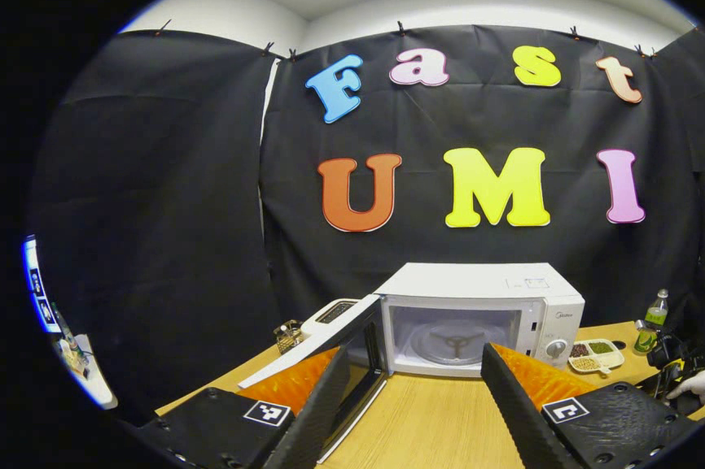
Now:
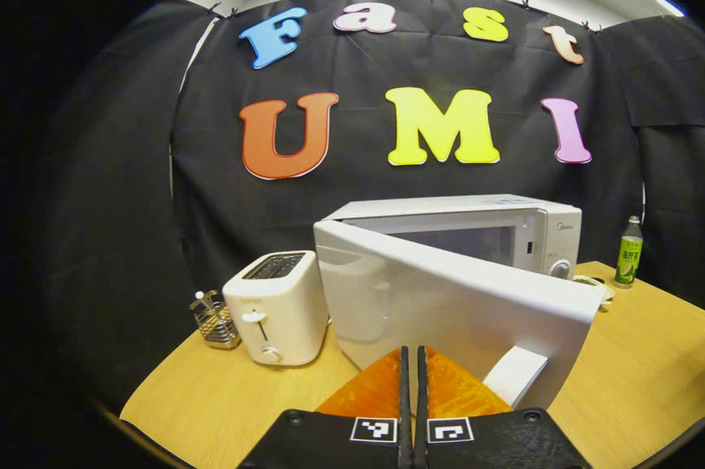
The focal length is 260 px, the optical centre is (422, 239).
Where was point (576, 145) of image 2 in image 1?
[630, 202]
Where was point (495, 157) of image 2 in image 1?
[545, 219]
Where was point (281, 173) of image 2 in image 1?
[355, 227]
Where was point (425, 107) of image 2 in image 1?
[480, 169]
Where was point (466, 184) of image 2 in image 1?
[516, 247]
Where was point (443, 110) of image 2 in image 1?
[497, 171]
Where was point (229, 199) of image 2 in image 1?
[310, 243]
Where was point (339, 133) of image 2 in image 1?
[403, 194]
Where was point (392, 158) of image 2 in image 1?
[449, 221]
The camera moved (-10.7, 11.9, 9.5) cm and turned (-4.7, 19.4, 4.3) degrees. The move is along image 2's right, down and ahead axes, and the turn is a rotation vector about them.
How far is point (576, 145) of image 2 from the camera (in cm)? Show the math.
In image 1: (630, 202)
Lens distortion: too large to triangulate
Depth by eye ≈ 72.8 cm
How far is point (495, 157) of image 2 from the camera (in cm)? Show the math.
In image 1: (545, 219)
Lens distortion: too large to triangulate
Depth by eye ≈ 72.2 cm
